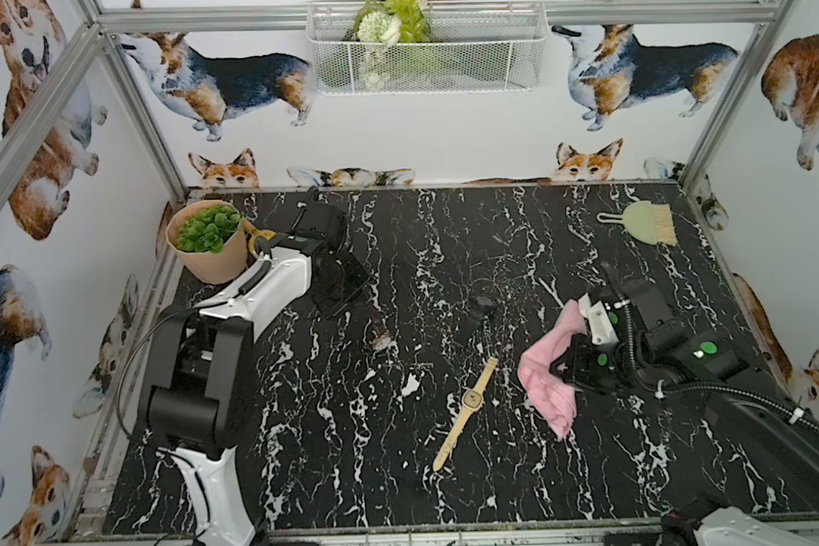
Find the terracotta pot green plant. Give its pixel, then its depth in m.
(208, 236), 0.968 m
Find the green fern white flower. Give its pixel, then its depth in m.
(399, 17), 0.834 m
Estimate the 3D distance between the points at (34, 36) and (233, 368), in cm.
65.2
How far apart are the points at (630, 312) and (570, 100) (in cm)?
62.5
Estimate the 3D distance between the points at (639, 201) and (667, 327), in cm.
66.6
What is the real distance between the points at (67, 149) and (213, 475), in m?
0.618
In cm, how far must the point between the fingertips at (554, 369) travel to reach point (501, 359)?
17.3
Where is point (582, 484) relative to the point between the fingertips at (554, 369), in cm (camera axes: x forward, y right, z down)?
2.9, 5.2, 18.5
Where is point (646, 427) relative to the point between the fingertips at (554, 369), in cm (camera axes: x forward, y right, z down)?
8.0, 17.4, 11.5
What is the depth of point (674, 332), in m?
0.615
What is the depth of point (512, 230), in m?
1.159
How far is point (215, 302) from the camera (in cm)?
55.7
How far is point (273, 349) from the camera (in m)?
0.983
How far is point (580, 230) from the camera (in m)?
1.159
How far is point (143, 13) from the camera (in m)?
0.933
